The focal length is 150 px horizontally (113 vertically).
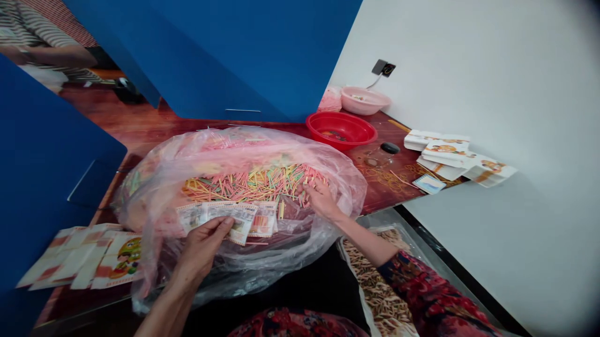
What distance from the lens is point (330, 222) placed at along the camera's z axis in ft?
1.07

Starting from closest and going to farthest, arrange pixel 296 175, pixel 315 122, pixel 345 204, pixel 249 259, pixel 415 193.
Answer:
pixel 249 259 → pixel 345 204 → pixel 296 175 → pixel 415 193 → pixel 315 122

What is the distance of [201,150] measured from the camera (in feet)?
1.30

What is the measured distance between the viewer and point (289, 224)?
37.9cm

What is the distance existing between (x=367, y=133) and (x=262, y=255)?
0.71 metres

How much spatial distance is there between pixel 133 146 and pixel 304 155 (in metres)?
0.59

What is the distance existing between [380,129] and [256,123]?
0.73 metres

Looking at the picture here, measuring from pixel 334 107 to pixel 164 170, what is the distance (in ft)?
2.71

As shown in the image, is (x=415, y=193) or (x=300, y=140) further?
(x=415, y=193)

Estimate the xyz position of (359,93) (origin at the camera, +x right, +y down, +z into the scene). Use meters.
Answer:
(0.452, -0.707, 1.037)

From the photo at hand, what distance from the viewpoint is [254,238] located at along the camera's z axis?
1.154ft

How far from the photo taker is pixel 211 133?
451 millimetres

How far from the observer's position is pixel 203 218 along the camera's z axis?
1.171 feet

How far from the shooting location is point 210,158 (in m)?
0.36

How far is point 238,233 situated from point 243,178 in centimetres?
20.1

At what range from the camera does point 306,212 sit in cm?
41.3

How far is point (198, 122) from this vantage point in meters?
0.66

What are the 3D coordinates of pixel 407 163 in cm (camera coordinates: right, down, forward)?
(51.0, -2.6, 66.6)

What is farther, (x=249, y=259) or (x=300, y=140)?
(x=300, y=140)

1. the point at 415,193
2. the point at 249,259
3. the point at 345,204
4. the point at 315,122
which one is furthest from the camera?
the point at 315,122

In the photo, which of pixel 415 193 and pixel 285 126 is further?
pixel 285 126

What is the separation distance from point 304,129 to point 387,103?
2.070 feet

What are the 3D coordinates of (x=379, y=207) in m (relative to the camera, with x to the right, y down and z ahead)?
(0.276, 0.170, 0.480)
